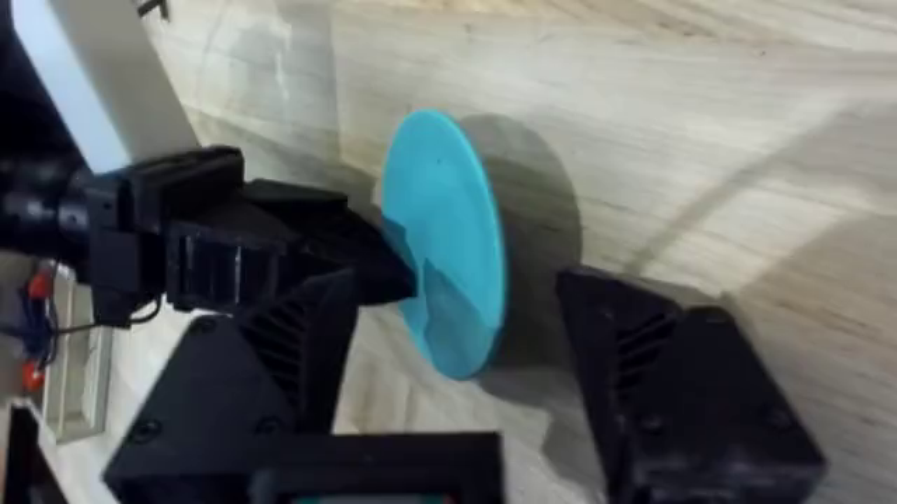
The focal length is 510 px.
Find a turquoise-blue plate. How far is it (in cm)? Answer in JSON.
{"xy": [440, 207], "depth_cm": 22.1}
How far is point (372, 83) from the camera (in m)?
0.28
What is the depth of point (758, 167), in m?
0.17
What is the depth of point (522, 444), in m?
0.23
